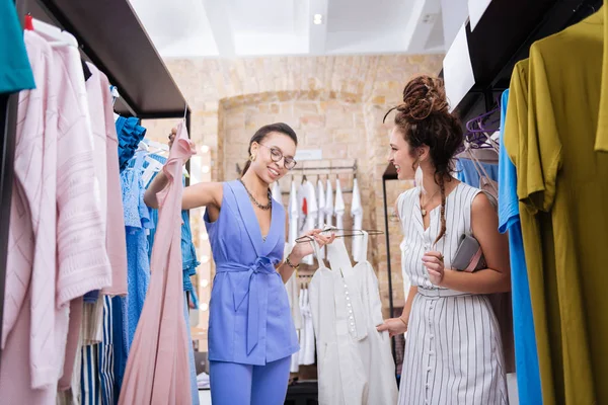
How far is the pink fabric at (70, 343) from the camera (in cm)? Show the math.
Edge pixels: (78, 297), (64, 390)
Actual size ≈ 22.2 cm
Size in the image = √((78 - 64)² + (390 - 297)²) = 94 px
Focal length ≈ 480 px
Depth = focal length × actual size / size in the image = 480 × 22.2 / 94 = 113.4 cm
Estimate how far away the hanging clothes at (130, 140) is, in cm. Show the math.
Edge pixels: (119, 115), (124, 169)
Actual size ≈ 18.4 cm
Size in the image = √((124 - 119)² + (169 - 115)²) = 54 px
Depth = focal length × actual size / size in the image = 480 × 18.4 / 54 = 163.6 cm
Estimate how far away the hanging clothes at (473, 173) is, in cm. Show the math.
Edge pixels: (456, 170), (497, 177)
Actual size ≈ 19.4 cm
Size in the image = √((497 - 456)² + (177 - 170)²) = 42 px
Depth = focal length × actual size / size in the image = 480 × 19.4 / 42 = 221.7 cm
